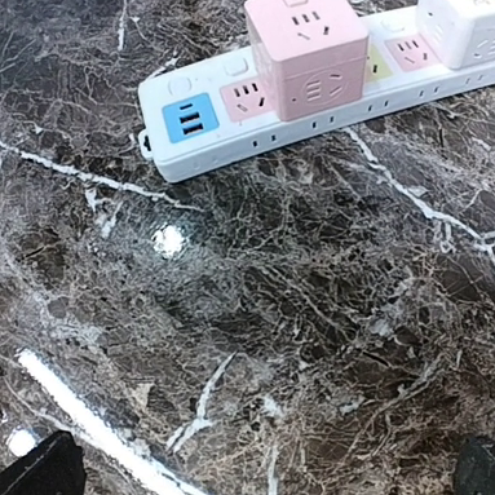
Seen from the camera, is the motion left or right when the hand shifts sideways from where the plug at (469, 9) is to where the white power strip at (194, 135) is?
Left.
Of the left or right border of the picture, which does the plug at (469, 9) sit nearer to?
Right.
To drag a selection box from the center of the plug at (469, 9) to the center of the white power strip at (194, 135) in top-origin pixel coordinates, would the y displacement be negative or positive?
Positive.
